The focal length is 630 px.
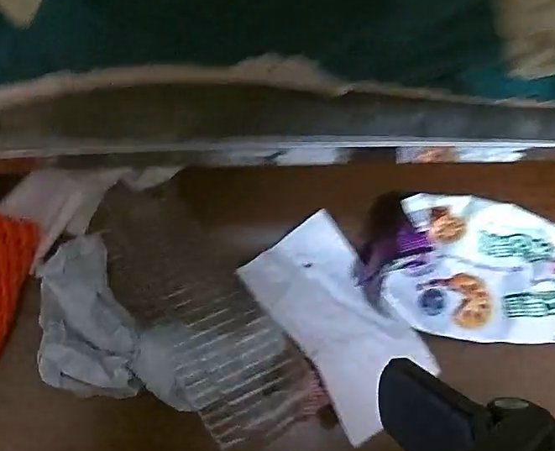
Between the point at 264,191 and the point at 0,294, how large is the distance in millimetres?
170

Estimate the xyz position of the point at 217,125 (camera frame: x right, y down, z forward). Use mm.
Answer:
(-25, -42, 265)

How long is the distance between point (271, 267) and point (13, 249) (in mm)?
151

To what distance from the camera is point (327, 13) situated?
0.429 ft

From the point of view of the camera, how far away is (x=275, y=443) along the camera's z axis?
0.359 metres

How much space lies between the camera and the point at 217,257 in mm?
368

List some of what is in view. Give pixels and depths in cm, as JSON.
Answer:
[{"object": "purple-and-white cookie wrapper", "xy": [494, 270], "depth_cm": 39.1}, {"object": "white paper sheet", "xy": [335, 320], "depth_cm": 36.0}, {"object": "metal bed rail", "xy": [272, 127], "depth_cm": 26.6}]

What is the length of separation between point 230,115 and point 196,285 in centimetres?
12.7

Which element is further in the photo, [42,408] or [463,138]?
[42,408]

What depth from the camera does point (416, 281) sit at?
0.376 meters

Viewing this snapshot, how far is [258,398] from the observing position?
1.147ft

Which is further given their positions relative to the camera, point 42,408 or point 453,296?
point 453,296

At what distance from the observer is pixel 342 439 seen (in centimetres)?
36.8

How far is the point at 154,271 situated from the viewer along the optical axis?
359mm

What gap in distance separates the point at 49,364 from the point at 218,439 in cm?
10.6

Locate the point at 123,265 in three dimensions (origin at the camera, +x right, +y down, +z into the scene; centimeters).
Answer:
(-8.9, 2.4, 35.7)

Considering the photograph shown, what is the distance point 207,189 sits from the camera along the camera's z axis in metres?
0.379

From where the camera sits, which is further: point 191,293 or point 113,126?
point 191,293
